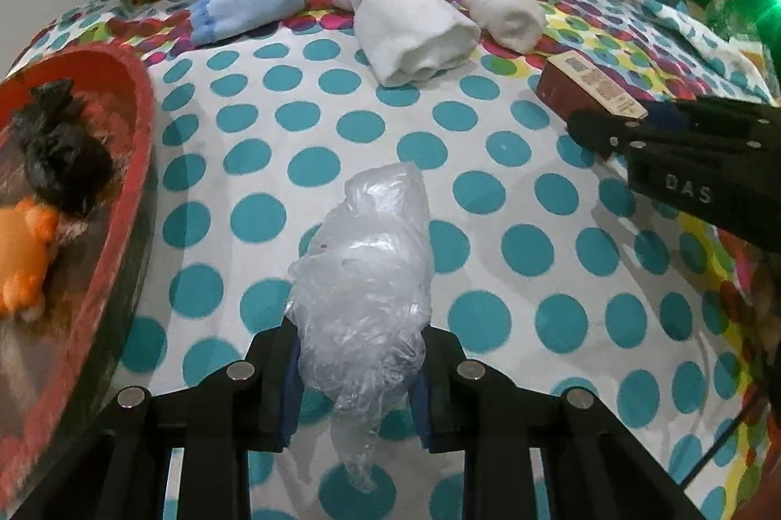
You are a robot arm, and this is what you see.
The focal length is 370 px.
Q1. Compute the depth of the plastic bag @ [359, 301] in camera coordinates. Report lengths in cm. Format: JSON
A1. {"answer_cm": 8.9}

